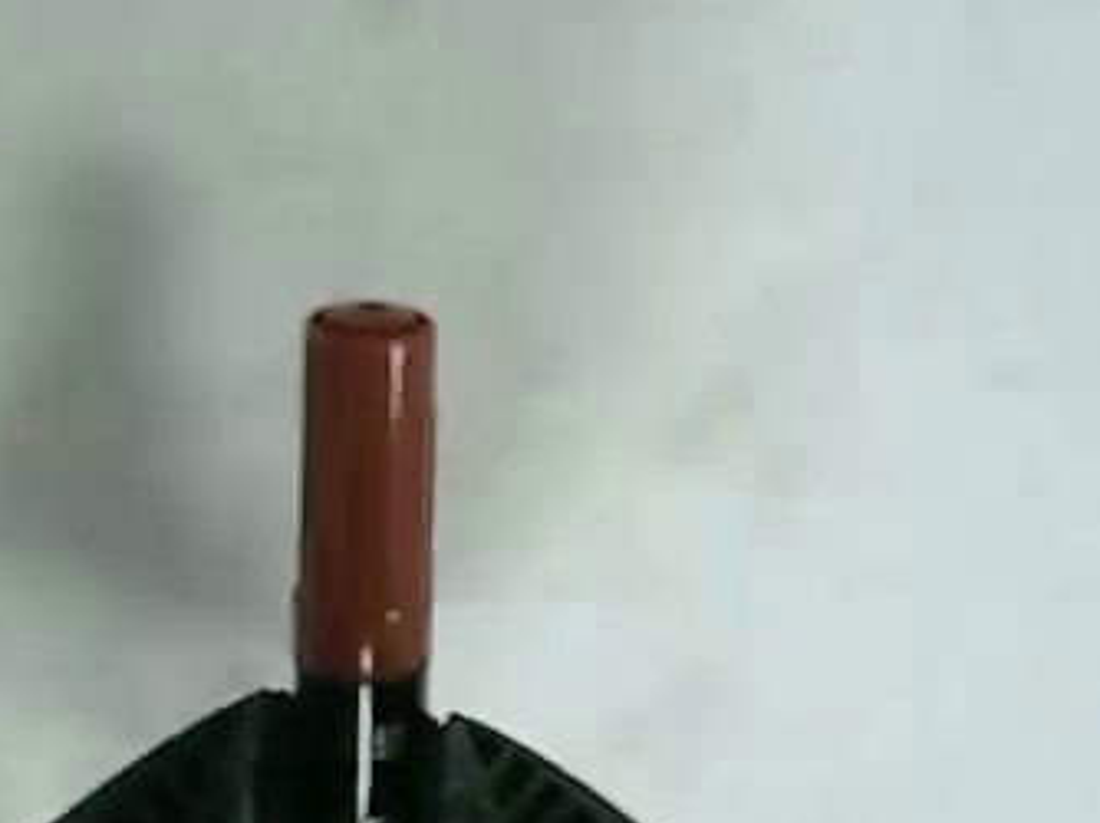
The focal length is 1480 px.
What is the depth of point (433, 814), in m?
0.12
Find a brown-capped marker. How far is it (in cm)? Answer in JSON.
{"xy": [363, 472], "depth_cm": 11.6}
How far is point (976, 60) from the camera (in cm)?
14.7
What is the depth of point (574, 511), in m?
0.15
